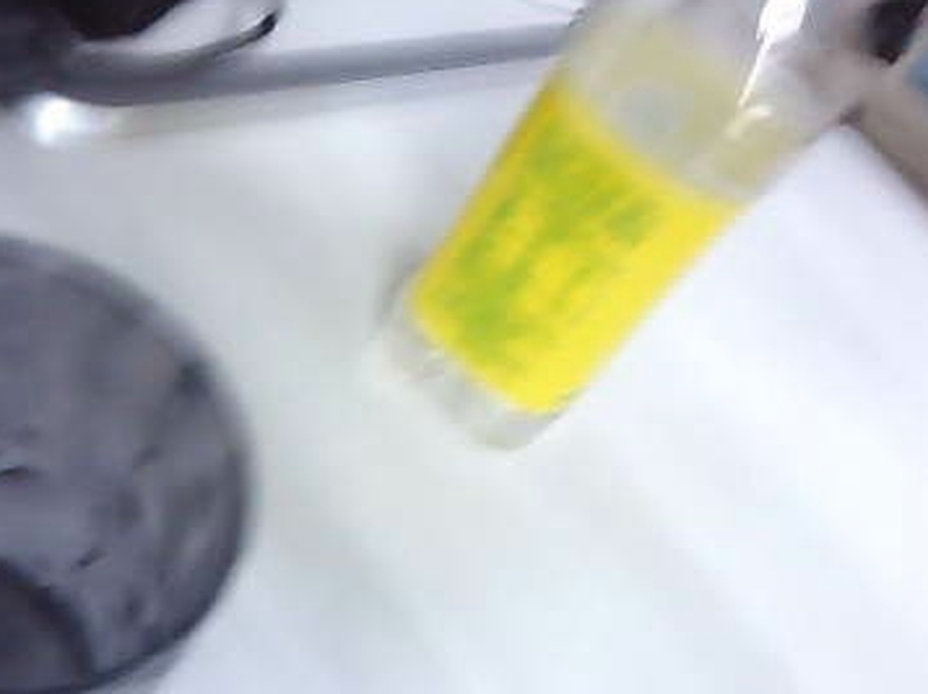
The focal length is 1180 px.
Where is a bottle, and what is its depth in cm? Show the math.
Pixel: (716, 61)
Opposite edges: (577, 28), (754, 196)
Span in the image = sqrt((754 - 577)^2 + (196 - 28)^2) = 244 px
Physical span: about 5.3 cm
Distance from the camera = focal length * physical span / span in the image = 1180 * 5.3 / 244 = 25.6 cm
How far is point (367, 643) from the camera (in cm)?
28.7
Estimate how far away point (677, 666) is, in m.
0.321
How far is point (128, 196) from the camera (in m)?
0.336
